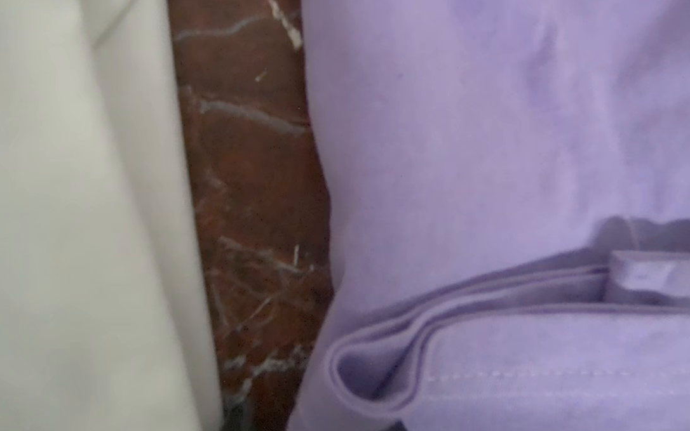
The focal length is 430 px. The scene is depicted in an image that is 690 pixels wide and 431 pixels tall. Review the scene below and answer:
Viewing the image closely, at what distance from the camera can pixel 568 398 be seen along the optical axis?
100mm

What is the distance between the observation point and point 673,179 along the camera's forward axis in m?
0.103

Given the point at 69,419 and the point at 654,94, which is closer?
the point at 69,419

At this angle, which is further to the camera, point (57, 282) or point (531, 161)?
point (531, 161)

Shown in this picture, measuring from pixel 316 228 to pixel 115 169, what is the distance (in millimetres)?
45

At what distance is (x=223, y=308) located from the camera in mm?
96

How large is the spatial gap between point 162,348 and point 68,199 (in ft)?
0.095

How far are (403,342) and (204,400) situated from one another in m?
0.043

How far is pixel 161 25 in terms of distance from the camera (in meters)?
0.082

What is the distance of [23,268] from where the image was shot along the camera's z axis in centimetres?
6.4

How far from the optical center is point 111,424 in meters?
0.072

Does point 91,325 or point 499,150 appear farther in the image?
point 499,150

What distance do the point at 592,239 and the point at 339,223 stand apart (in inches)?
2.20

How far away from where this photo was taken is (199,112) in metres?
0.090

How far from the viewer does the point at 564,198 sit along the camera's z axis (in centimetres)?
9.8

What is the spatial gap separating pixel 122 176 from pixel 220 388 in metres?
0.049

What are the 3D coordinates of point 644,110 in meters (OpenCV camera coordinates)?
(0.067, -0.023, 0.101)

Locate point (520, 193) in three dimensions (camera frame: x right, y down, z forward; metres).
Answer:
(0.038, -0.005, 0.096)

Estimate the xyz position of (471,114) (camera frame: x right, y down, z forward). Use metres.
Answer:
(0.027, -0.021, 0.094)

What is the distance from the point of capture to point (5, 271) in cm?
6.3

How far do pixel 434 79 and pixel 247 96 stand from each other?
0.134 feet
